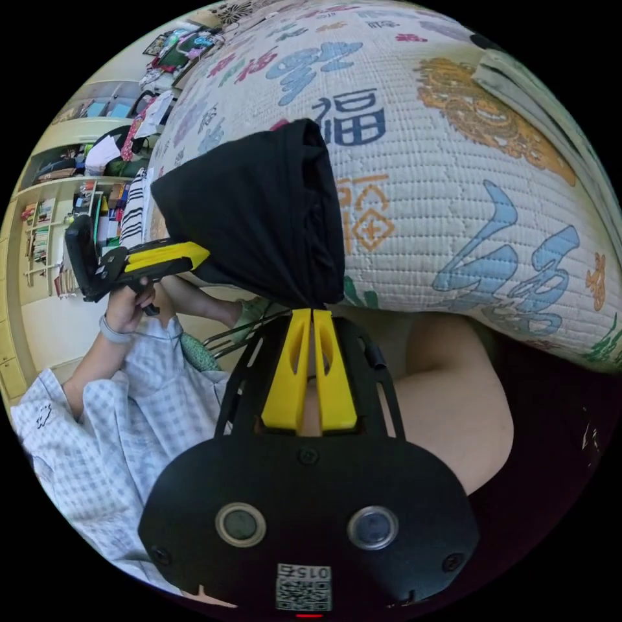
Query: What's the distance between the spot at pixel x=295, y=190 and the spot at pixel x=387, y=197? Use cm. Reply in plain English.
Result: Roughly 8.7 centimeters in a straight line.
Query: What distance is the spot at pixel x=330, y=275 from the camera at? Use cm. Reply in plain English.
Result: 19.5 centimeters from the camera.
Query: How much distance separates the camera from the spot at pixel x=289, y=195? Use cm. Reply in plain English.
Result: 15.5 centimeters from the camera.
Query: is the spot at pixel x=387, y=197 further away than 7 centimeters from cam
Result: yes
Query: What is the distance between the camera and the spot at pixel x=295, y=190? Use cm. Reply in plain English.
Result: The camera is 15.2 centimeters from the spot at pixel x=295, y=190.
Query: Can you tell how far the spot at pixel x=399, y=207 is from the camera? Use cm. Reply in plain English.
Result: 13.1 centimeters or so.
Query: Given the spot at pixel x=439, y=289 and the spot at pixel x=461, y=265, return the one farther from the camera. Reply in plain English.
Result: The spot at pixel x=439, y=289, I'd say.
